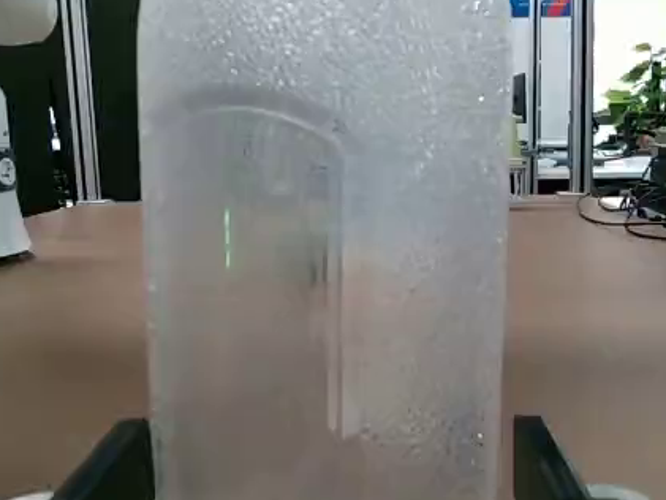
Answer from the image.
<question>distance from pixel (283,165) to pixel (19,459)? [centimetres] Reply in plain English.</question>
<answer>Somewhere around 30.4 centimeters.</answer>
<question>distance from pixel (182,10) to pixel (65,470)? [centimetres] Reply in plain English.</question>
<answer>Somewhere around 28.7 centimeters.</answer>
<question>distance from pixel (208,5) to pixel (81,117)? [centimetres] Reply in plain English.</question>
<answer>Somewhere around 146.5 centimeters.</answer>
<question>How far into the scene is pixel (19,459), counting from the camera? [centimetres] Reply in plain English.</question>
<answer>That's 34.1 centimeters.</answer>
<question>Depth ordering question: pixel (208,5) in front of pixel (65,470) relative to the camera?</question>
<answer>Yep.</answer>
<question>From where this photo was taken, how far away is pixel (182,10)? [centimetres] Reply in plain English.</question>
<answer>That's 11.2 centimeters.</answer>
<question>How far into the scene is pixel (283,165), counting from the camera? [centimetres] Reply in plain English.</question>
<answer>Estimated at 11.3 centimeters.</answer>
